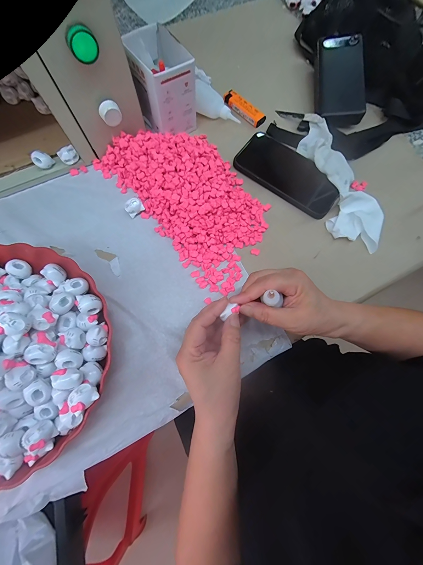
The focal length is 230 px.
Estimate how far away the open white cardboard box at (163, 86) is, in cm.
34.4
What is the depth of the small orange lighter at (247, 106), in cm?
39.7
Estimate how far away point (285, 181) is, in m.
0.354
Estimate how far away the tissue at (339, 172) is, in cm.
35.3
